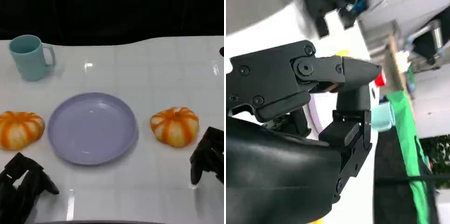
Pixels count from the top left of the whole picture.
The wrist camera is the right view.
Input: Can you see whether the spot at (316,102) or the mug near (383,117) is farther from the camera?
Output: The mug near (383,117).
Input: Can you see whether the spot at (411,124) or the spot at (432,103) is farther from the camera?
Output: The spot at (432,103).
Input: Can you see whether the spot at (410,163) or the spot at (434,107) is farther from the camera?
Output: The spot at (434,107).
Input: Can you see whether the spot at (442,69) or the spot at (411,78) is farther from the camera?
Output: The spot at (442,69).
